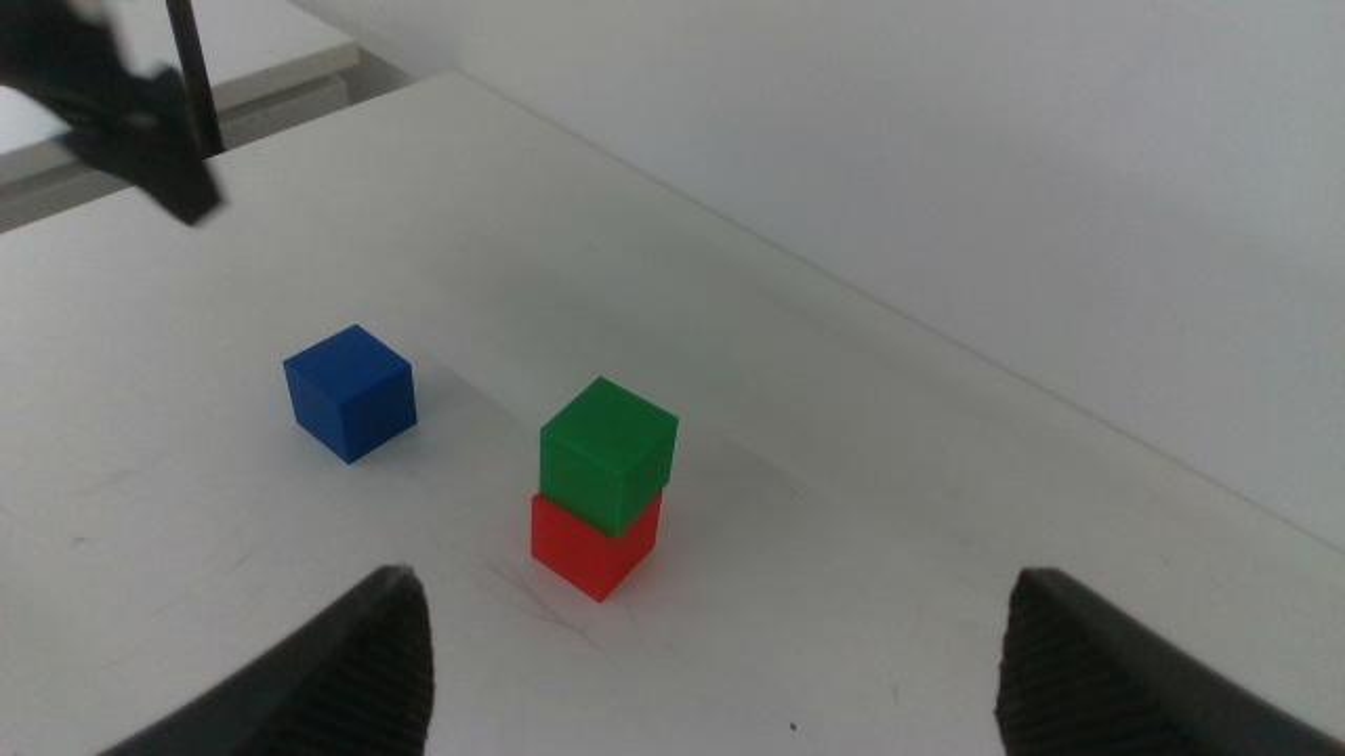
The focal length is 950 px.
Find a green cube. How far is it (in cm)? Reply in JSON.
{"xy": [610, 437], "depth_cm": 45.0}
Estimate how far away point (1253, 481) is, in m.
0.609
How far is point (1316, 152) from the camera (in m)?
0.497
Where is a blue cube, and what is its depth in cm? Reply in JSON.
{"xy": [347, 376], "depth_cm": 53.5}
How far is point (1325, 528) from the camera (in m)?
0.593
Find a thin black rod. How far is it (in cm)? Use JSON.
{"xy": [179, 38], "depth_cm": 78.1}
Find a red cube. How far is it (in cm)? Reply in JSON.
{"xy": [591, 557], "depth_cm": 48.5}
